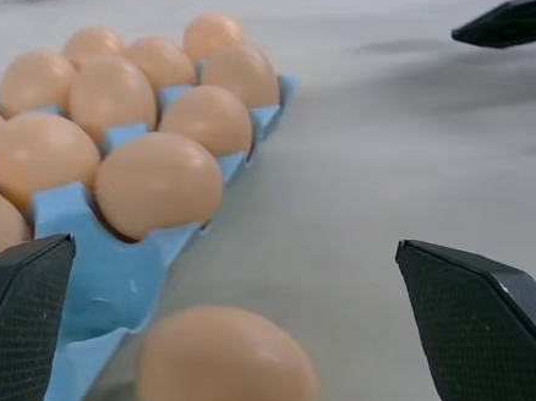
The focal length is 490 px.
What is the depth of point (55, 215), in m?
0.173
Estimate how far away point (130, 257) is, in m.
0.173
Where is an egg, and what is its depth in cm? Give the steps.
Position in the image: (227, 379)
Endpoints: (136, 368), (316, 394)
Size in the image = sqrt((316 - 136)^2 + (394 - 368)^2) = 182 px
Real size: about 4.9 cm
Distance from the camera = focal length * real size / size in the image = 490 * 4.9 / 182 = 13.2 cm
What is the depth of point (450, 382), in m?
0.082
